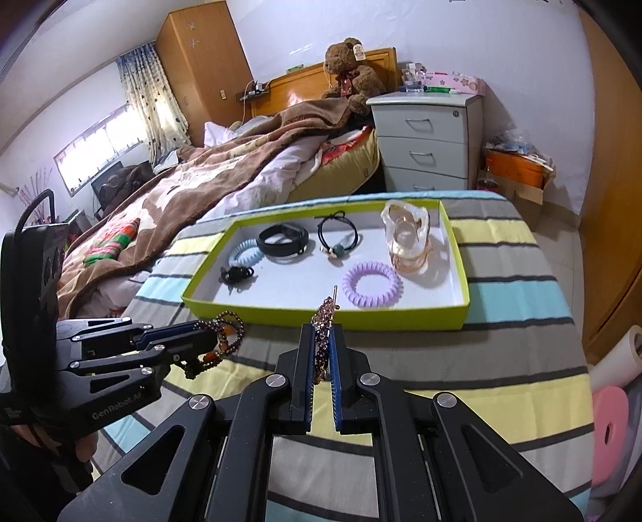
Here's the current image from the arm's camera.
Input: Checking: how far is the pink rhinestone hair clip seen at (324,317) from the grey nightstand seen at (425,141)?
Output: 91.1 cm
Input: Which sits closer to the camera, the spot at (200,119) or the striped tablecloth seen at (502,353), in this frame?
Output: the striped tablecloth seen at (502,353)
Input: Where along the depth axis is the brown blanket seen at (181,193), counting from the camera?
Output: 78.8 cm
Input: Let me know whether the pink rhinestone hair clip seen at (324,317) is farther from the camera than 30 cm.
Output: no
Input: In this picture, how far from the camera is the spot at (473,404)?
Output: 12.7 cm
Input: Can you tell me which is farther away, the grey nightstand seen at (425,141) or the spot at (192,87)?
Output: the spot at (192,87)
